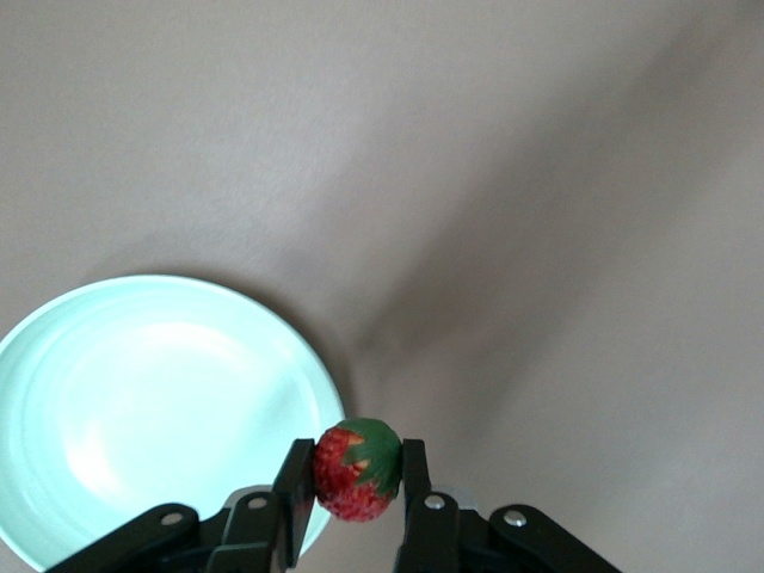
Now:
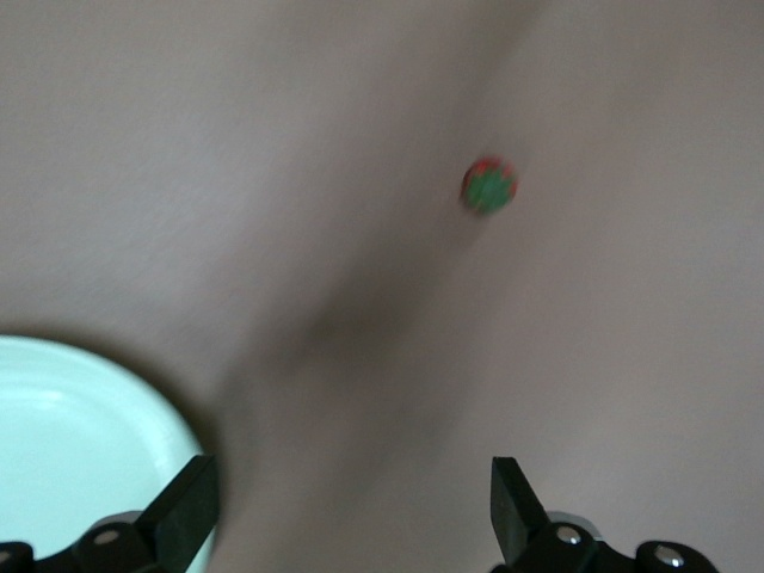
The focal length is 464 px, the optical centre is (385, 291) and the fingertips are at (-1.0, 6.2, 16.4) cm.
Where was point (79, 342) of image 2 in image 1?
[233, 285]
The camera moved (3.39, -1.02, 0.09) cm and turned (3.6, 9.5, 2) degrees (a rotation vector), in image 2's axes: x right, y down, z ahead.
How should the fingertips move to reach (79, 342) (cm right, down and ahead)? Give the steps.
Same point in image 1: (233, 285)
Lens distortion: small
Corrected for the turn = (233, 285) rotated by (-3.6, -9.5, -2) degrees = (142, 322)
Shift in x = 142 - 79 = 63 px
Pixels from centre = 142 - 385 = -243 px
Depth = (focal length * move right - pixels from centre * move ahead) / shift = (464 * 3.39 - (-243) * 0.09) / 63 = (1572.96 - (-21.87)) / 63 = 1594.83 / 63 = 25.3 cm
Right of the camera: about -16.9 cm
Down from the camera: about 2.8 cm
Offset = (right, down, depth) - fingertips = (-16.9, 2.8, 25.3) - (-1.0, 6.2, 16.4) = (-15.9, -3.4, 8.9) cm
Would closing now pinch that exact spot? no
